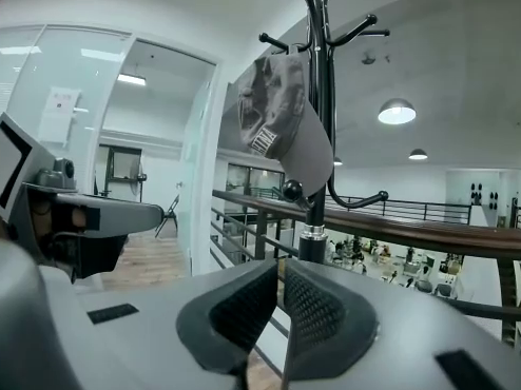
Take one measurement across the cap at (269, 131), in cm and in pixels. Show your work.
Physical size: about 12.5 cm
Opposite edges: (242, 141), (316, 116)
Size in the image = sqrt((316 - 242)^2 + (141 - 116)^2) = 78 px
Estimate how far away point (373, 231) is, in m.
0.468
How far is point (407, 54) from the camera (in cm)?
159.6
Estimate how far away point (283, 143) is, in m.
0.230
